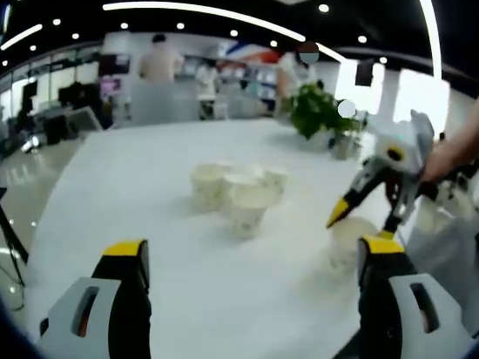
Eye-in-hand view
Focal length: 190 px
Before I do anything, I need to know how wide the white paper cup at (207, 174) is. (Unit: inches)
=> That'd be about 2.3 inches.
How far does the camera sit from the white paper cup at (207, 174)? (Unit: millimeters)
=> Roughly 364 millimeters.
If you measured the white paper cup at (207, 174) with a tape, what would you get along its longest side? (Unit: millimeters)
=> Estimated 100 millimeters.
